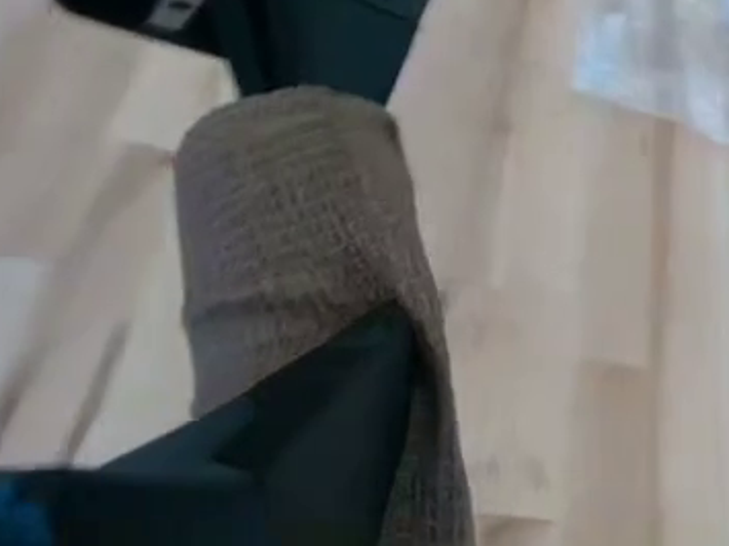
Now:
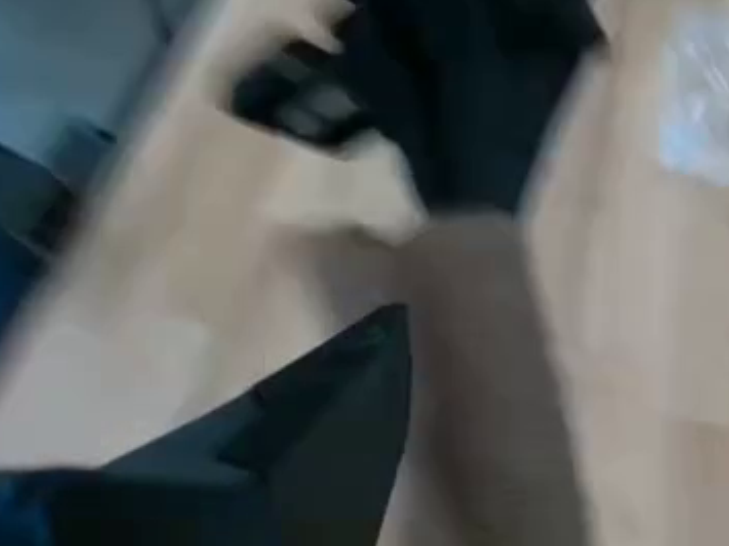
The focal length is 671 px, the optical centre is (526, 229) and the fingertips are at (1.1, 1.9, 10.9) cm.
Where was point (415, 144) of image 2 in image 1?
[238, 11]
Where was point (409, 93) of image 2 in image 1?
out of view
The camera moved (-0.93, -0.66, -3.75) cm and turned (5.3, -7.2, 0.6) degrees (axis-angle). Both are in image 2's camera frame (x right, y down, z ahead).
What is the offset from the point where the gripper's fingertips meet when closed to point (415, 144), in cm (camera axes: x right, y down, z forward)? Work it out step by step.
Match in image 1: (238, 11)
Lens distortion: small
With the camera's turn undone = (238, 11) rotated by (-5.3, 7.2, -0.6) degrees = (337, 88)
Shift in x = 337 - 415 = -78 px
Pixels from centre = 337 - 526 = -189 px
Depth = (focal length * move right - pixels from centre * move ahead) / shift = (671 * (-0.93) - (-189) * (-3.75)) / (-78) = (-624.03 - 708.75) / (-78) = -1332.78 / (-78) = 17.1 cm
Right of the camera = (x - centre x) * depth / focal length = (415 - 526) * 17.1 / 671 = -2.8 cm
Down from the camera = (y - centre y) * depth / focal length = (144 - 229) * 17.1 / 671 = -2.2 cm
Offset = (right, down, depth) - fingertips = (-2.8, -2.2, 17.1) - (1.1, 1.9, 10.9) = (-3.9, -4.1, 6.2) cm
If I closed now, would that point be between the fingertips? no
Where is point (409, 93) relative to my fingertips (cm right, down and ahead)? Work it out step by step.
Match in image 1: out of view, so can't triangulate
Depth by eye ~ 18.0 cm
Right of the camera = (x - centre x) * depth / focal length = (409 - 526) * 18.0 / 671 = -3.1 cm
Down from the camera = (y - centre y) * depth / focal length = (93 - 229) * 18.0 / 671 = -3.6 cm
Offset = (right, down, depth) - fingertips = (-3.1, -3.6, 18.0) - (1.1, 1.9, 10.9) = (-4.2, -5.5, 7.1) cm
If I closed now, would that point be between the fingertips? no
